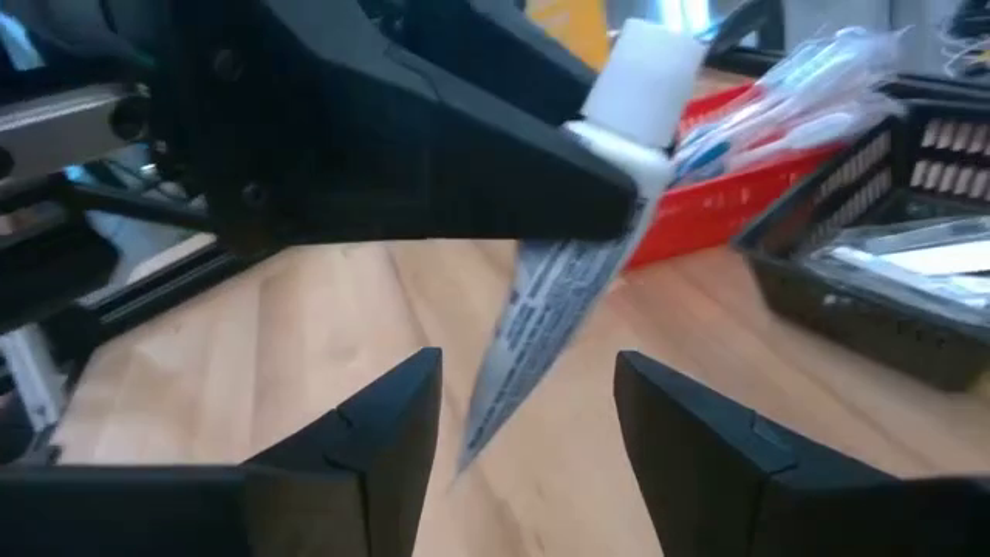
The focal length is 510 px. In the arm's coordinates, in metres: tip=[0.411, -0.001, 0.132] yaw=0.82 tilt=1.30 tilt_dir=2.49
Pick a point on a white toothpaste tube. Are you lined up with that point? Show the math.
White toothpaste tube: at (644, 85)
Going straight down, the gripper lands at: (540, 367)
Gap right in the picture ≈ 0.035 m
Gap up in the picture ≈ 0.016 m
Picture right, in the arm's axes = (cos(yaw), sin(yaw)) = (cos(0.82), sin(0.82)) = (0.682, 0.731)
Picture up, in the arm's axes = (-sin(yaw), cos(yaw)) = (-0.731, 0.682)
Move = gap right × picture right + gap up × picture up = 0.035 × (0.682, 0.731) + 0.016 × (-0.731, 0.682) = (0.012, 0.036) m
Goal = tip + move = (0.411, -0.001) + (0.012, 0.036) = (0.423, 0.035) m
Distance to move = √(0.012² + 0.036²) = 0.038 m
Lined up (within 0.02 m)? 0.038 ≥ 0.02, so no
